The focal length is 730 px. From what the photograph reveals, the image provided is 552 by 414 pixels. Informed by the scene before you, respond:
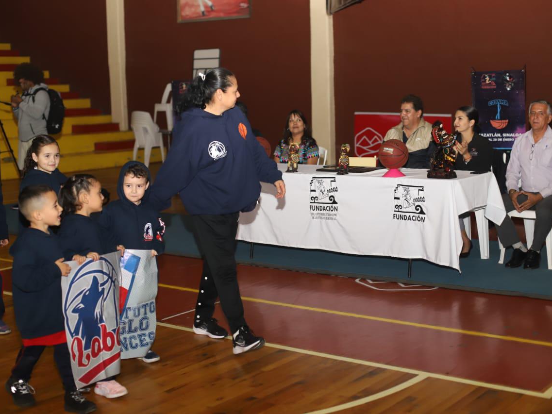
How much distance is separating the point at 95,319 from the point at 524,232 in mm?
5362

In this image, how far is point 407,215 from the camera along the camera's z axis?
569cm

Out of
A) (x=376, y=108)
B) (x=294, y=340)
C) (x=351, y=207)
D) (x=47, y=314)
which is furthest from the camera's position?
(x=376, y=108)

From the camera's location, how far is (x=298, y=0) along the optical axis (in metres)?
12.8

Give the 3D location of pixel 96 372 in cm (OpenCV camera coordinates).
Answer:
(-88, 81, 361)

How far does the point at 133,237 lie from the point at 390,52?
29.1 ft

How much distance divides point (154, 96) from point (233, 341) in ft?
37.3

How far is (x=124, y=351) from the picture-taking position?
407cm

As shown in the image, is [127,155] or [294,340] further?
[127,155]

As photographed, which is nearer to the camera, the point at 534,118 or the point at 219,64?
the point at 534,118

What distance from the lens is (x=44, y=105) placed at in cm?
911

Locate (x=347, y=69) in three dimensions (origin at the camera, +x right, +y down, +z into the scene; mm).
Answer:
(1221, -2359, 12535)

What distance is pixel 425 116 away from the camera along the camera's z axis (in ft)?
36.2

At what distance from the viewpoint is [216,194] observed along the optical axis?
13.7 feet

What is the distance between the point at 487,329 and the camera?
4.62m

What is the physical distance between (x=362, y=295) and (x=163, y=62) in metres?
10.4

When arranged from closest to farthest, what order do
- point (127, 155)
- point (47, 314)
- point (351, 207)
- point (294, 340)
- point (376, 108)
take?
point (47, 314)
point (294, 340)
point (351, 207)
point (376, 108)
point (127, 155)

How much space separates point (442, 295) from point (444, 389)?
5.76 ft

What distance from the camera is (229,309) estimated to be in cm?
433

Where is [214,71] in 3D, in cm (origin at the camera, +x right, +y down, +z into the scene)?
(-35, -77, 417)

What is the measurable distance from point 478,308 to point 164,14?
11.2 m

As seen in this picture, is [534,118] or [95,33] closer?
[534,118]

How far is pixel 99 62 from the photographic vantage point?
15.6m
